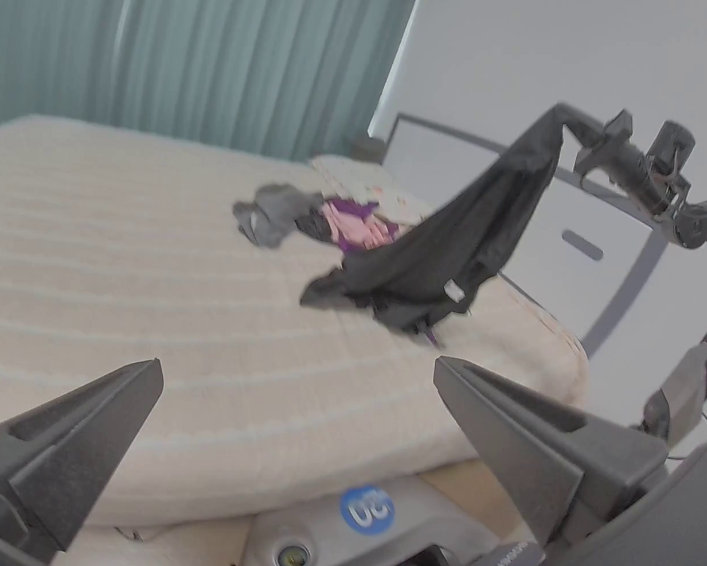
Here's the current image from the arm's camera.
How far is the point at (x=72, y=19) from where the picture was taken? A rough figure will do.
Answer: 0.71 m.
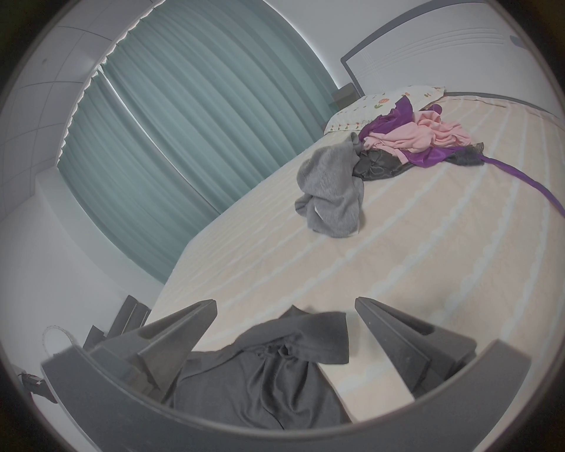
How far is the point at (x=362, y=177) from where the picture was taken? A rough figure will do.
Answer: 0.35 m.
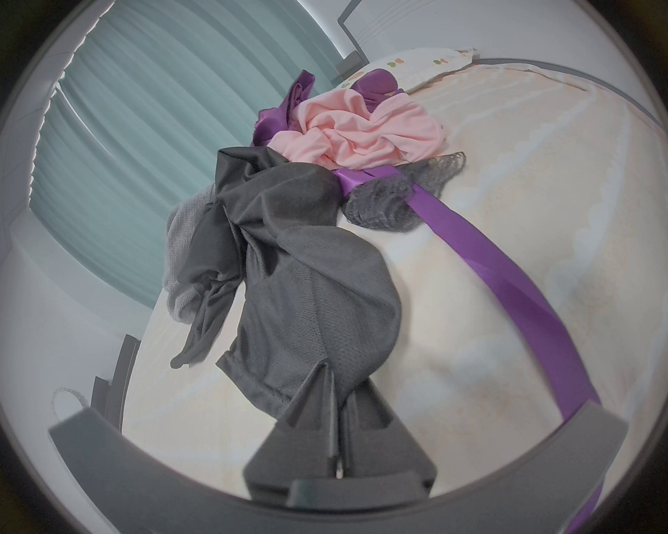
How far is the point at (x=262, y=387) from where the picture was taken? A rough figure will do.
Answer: 0.09 m.
